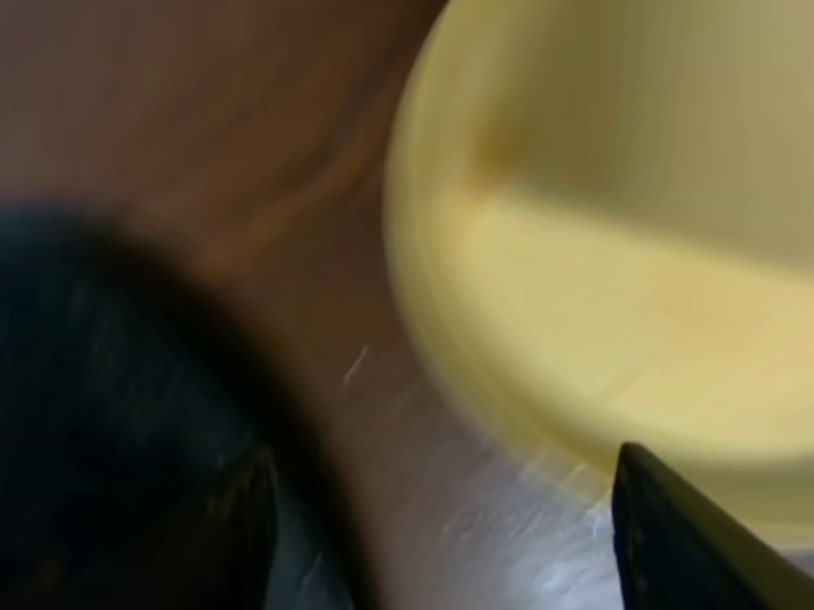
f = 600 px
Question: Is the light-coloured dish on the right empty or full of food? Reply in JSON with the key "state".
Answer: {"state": "empty"}

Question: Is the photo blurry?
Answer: Yes, it is blurry.

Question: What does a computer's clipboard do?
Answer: It temporarily holds data you have copied or cut so that you can paste it elsewhere.

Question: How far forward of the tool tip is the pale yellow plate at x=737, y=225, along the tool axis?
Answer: 3.5 inches

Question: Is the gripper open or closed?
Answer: The gripper is open, with a wide gap between its two fingers.

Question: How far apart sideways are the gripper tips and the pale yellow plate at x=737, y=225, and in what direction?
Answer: right: 3.3 inches

